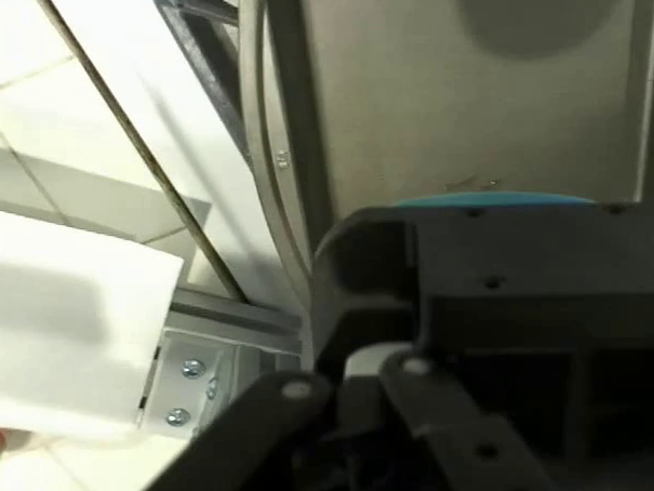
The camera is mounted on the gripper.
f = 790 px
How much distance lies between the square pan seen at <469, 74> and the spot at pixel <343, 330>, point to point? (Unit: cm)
28.6 centimetres
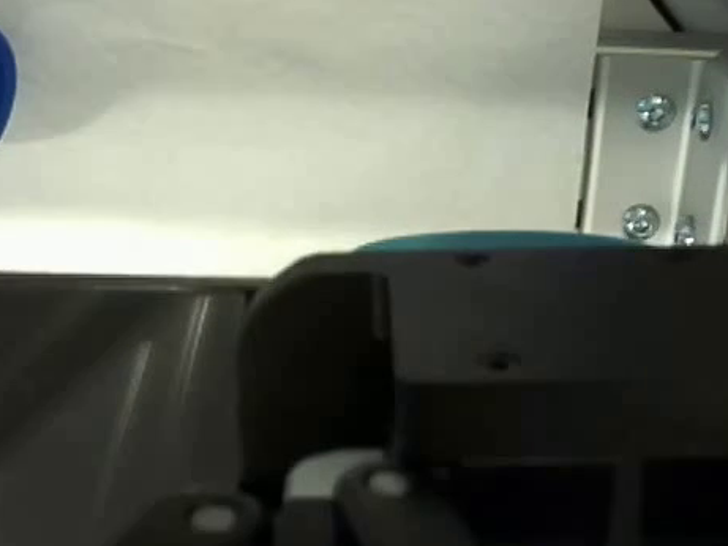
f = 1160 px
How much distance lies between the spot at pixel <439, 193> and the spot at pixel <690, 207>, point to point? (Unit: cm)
8.7 centimetres
